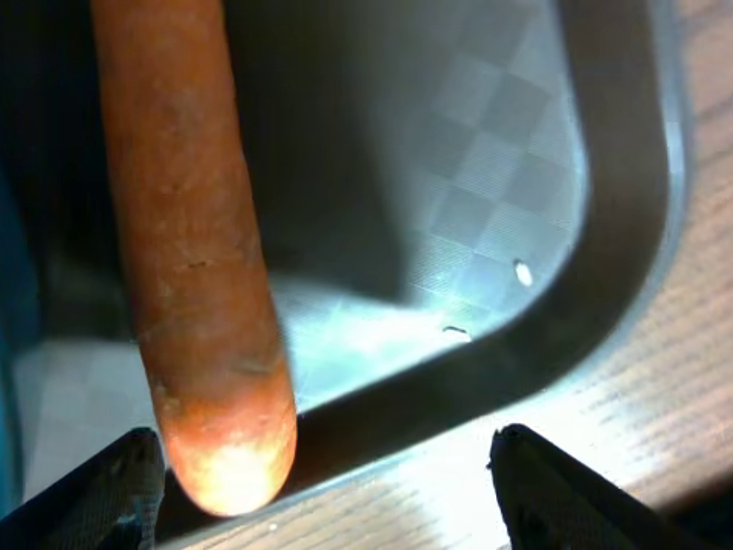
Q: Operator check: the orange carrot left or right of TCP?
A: left
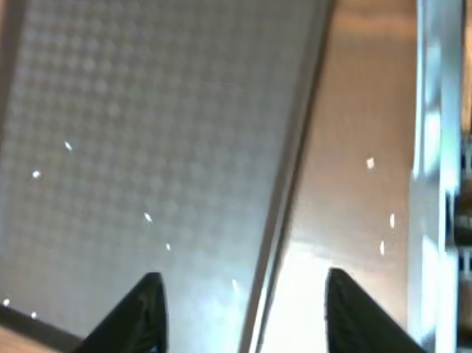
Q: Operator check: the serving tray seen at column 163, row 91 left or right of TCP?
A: left
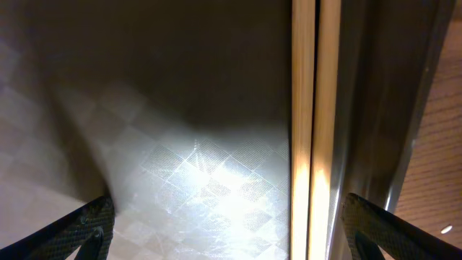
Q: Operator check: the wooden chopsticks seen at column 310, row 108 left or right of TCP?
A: right
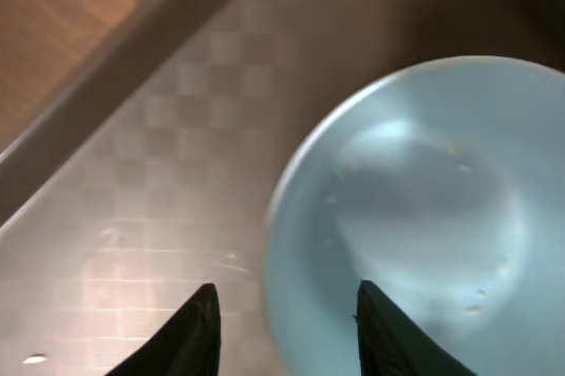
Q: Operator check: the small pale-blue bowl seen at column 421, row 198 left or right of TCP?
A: right
